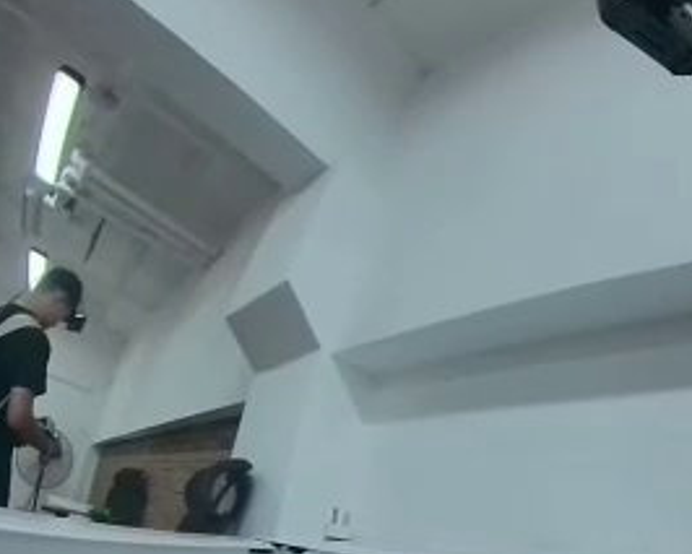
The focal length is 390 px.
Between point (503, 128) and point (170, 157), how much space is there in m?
2.56

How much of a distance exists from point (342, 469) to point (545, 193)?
0.82 m

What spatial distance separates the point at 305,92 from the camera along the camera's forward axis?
1453mm

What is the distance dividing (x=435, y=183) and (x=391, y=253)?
0.842 feet

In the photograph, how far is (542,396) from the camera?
2.201 feet

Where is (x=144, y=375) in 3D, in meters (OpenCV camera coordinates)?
(-1.763, 0.743, 3.400)

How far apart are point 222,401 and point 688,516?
162.7 cm

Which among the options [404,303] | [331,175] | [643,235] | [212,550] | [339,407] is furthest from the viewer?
[331,175]

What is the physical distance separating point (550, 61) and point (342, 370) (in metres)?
1.20

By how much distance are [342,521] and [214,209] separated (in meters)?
3.15

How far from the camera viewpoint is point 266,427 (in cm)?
107.3

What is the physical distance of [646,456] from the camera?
44.9 centimetres

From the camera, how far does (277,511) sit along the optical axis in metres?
0.83

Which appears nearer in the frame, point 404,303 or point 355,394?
point 404,303

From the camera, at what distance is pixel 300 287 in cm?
108.3

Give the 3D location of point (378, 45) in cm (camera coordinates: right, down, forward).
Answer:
(8.9, -105.4, 181.2)

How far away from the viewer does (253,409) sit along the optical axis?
1.20 m

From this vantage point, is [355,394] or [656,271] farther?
[355,394]

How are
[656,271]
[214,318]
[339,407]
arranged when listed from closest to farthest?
[656,271] → [339,407] → [214,318]

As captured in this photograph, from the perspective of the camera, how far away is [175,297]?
156.63 inches

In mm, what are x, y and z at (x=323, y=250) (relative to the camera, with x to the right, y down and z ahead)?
(-61, -72, 1167)

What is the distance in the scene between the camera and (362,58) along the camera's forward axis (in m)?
1.71

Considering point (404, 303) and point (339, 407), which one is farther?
point (339, 407)
